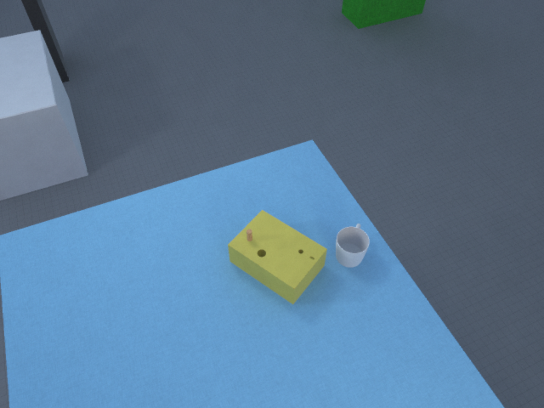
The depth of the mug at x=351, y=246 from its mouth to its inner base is 63 mm.
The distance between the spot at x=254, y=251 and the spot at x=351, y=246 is 254 mm.
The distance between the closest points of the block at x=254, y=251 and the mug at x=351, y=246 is 31 mm.
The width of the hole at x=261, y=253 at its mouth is 21 mm.
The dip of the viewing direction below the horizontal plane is 51 deg.
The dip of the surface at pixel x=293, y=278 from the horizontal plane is 0 deg.
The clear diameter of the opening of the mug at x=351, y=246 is 75 mm.
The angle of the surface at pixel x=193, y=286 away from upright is 90 deg.
